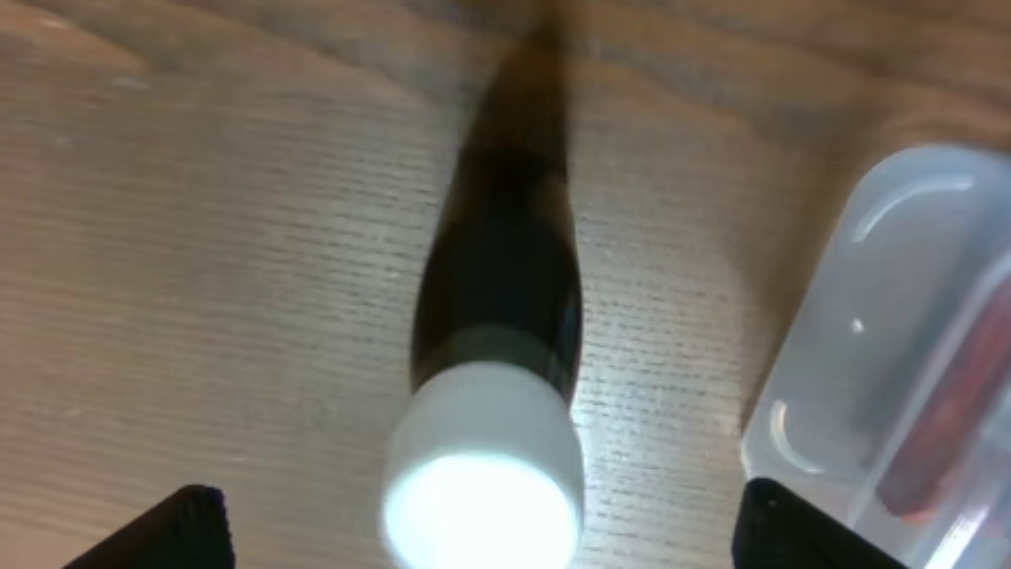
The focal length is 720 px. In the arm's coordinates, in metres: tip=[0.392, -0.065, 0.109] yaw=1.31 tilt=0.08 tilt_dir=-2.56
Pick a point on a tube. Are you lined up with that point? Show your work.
Tube: at (501, 311)
Going straight down, the gripper lands at: (459, 505)
Error right in the picture ~ 0.004 m
Error up in the picture ~ 0.011 m
Picture right, in the arm's axes = (cos(yaw), sin(yaw)) = (cos(1.31), sin(1.31)) = (0.258, 0.966)
Picture up, in the arm's axes = (-sin(yaw), cos(yaw)) = (-0.966, 0.258)
Move = error right * picture right + error up * picture up = 0.004 * (0.258, 0.966) + 0.011 * (-0.966, 0.258) = (-0.010, 0.007) m
New position = tip + move = (0.392, -0.065) + (-0.010, 0.007) = (0.382, -0.058) m
Distance to move = sqrt((-0.010)**2 + 0.007**2) = 0.012 m
Lined up (within 0.02 m)? 0.012 < 0.02, so yes
